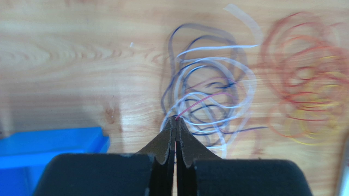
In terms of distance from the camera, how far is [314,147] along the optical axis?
1.170 feet

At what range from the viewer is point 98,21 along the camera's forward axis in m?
0.258

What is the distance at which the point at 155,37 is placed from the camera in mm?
273

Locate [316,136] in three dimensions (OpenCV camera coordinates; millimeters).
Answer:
(281, 74, 352)

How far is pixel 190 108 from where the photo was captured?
0.993 feet

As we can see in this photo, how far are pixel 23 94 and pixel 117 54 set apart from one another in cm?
15.3

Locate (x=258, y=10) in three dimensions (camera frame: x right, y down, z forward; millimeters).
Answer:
(134, -147, 287)

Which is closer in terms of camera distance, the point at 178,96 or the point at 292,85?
the point at 178,96

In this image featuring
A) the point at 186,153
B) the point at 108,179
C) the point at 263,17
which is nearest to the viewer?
the point at 108,179

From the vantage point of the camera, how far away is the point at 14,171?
261 mm

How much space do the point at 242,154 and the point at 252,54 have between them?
18.5 centimetres

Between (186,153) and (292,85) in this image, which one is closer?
(186,153)

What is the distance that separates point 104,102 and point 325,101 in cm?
40.9

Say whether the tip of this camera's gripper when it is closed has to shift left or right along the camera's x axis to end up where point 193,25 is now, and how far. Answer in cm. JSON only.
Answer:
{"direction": "right", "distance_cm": 2.8}

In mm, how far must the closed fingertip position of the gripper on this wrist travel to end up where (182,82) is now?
151

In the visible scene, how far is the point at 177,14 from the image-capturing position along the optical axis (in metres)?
0.271

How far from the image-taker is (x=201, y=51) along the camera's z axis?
0.943 ft

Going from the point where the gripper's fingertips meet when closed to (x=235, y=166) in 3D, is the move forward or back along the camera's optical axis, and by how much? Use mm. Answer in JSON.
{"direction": "back", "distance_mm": 118}

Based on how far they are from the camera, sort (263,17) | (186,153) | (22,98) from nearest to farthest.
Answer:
(186,153) < (22,98) < (263,17)

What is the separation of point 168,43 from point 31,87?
0.218 m

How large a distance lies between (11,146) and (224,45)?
32.6 centimetres

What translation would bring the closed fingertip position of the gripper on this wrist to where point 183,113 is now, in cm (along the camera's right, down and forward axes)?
(1.2, 0.5, 15.3)

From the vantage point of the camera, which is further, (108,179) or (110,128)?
(110,128)

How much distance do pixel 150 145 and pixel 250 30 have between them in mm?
281

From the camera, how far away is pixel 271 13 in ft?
0.956

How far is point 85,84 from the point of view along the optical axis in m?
0.272

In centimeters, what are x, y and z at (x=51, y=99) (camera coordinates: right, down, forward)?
(-19.4, 0.0, 26.9)
